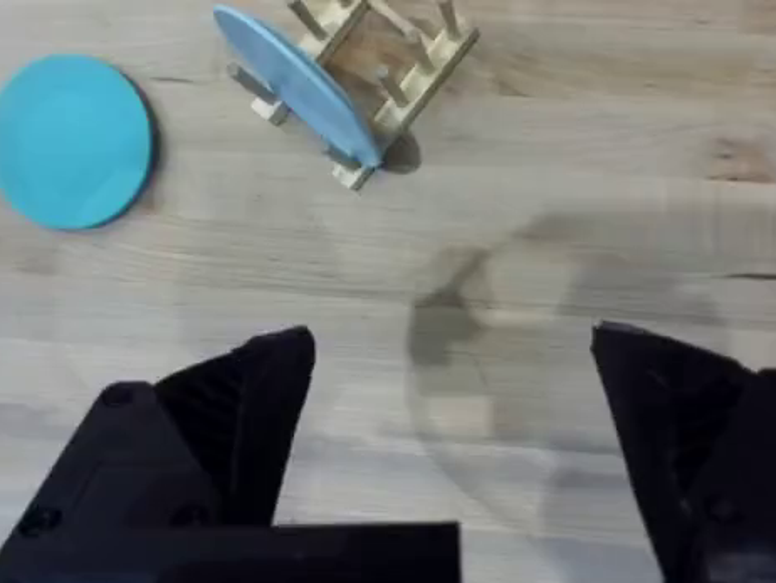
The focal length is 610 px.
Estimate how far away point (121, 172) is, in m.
0.406
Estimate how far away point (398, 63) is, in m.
0.396
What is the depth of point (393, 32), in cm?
39.6
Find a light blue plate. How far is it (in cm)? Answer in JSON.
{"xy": [69, 123], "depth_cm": 41.0}
